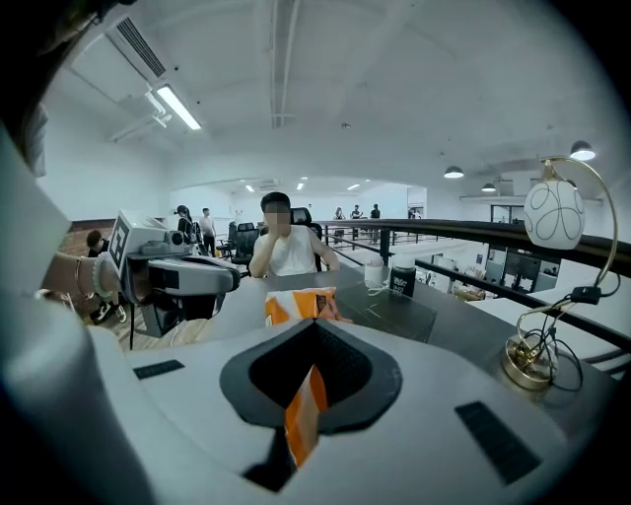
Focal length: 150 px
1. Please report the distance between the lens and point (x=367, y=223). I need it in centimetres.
114.6
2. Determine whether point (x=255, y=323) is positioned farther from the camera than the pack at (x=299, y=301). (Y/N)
Y
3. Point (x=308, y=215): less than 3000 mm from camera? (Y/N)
Y
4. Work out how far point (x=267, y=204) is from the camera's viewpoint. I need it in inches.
37.8
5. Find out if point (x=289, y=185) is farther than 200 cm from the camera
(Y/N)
Y
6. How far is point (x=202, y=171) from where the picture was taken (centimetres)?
305.8
